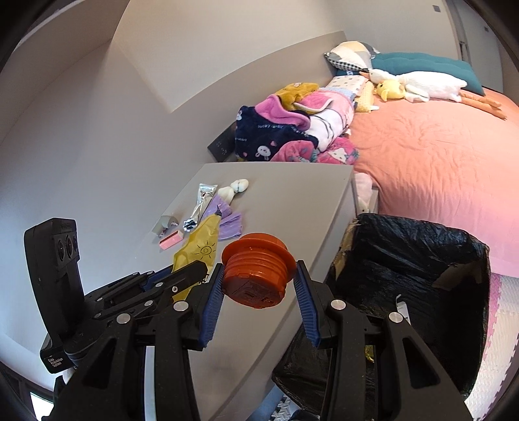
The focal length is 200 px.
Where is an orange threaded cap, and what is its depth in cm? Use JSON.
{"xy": [255, 275], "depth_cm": 9.5}
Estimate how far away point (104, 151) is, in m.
0.40
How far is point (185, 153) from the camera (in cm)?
59.3
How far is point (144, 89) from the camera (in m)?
0.43
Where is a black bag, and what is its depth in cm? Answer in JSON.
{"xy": [421, 259], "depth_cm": 31.9}
